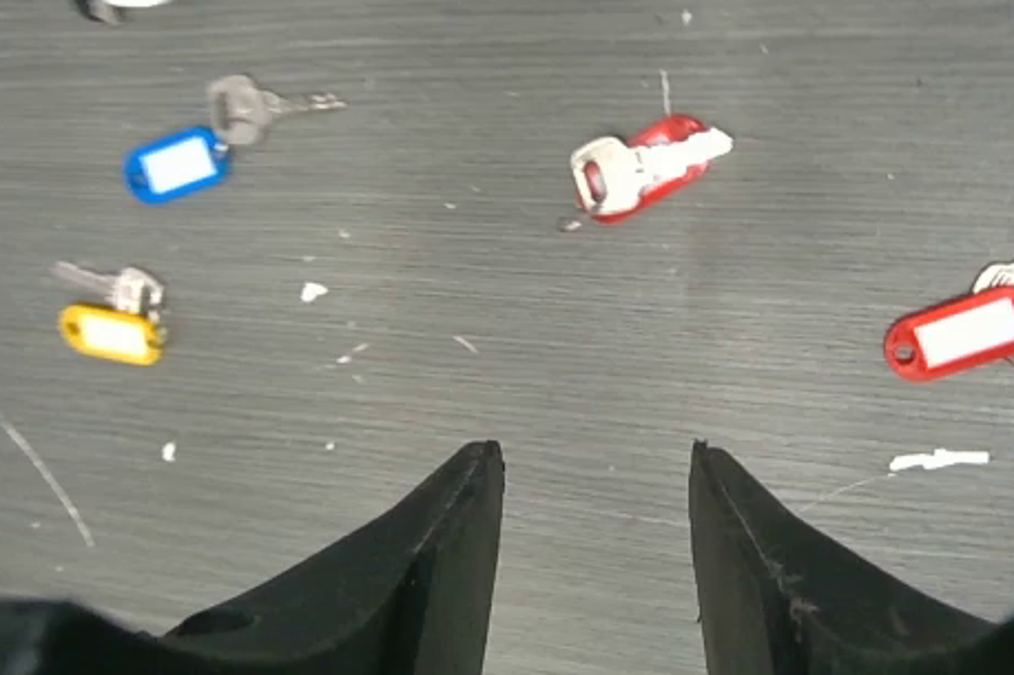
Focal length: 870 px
In camera-relative terms, what left/right, up/down and forward/back movement carries the blue-tagged key at pixel <176, 167> to the position of the red tag at pixel <678, 131>? (Unit: centimetres) Count right and down and forward as positive.
(18.6, -0.1, -4.6)
With the gripper fingers opening to 1 cm, is the blue-tagged key at pixel <176, 167> narrow enough to fit between them? (yes/no)
No
How should the red tag at pixel <678, 131> be displaced, using the camera's left/right, up/down and forward/back directions, so that it sits where the yellow-tagged key at pixel <114, 333> is? (Unit: centimetres) Use signs: + is right and down and forward.
(-22.3, 6.3, 7.1)
